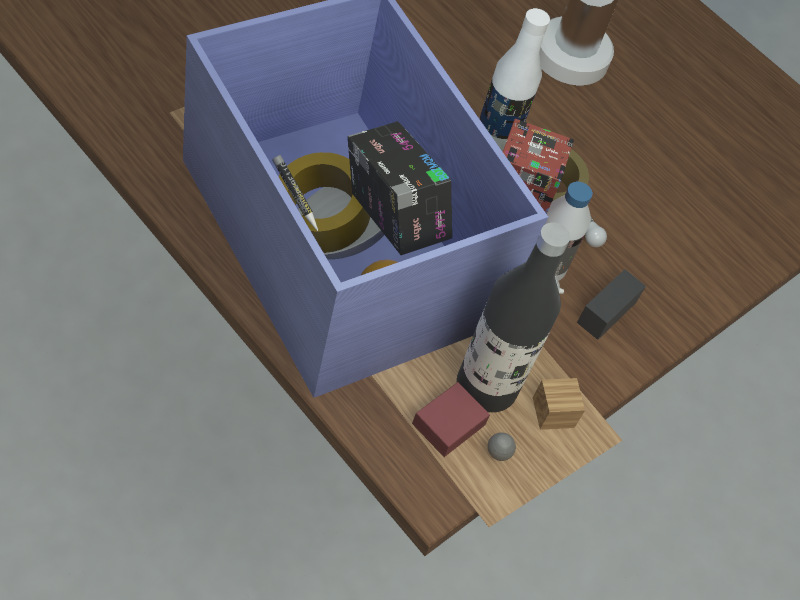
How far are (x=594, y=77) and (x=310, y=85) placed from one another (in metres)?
0.44

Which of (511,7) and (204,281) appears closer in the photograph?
(204,281)

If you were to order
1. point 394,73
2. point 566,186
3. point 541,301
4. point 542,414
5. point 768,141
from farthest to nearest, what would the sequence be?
point 768,141 > point 566,186 > point 394,73 > point 542,414 > point 541,301

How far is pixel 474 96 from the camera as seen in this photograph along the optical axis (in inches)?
67.81

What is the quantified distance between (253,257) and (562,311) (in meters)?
0.40

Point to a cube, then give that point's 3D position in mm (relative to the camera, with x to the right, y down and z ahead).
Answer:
(558, 403), at (183, 119, 1410)

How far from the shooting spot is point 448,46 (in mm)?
1770

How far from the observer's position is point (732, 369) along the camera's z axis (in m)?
2.59

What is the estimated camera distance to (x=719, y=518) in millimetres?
2383

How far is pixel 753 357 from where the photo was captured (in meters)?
2.62

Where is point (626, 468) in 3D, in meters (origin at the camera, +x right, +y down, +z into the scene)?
(0.447, 0.333, 2.411)

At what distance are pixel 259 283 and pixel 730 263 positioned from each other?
634 millimetres

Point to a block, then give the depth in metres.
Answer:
(611, 304), 1.509 metres

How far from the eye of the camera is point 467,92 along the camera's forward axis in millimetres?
1724

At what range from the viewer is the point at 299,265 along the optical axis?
1306 millimetres

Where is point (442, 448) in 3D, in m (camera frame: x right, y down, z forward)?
(0.048, 0.168, 1.386)

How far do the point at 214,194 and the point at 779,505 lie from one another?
1.45 meters

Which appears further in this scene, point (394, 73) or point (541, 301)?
point (394, 73)

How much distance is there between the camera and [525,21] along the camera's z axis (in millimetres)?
1492
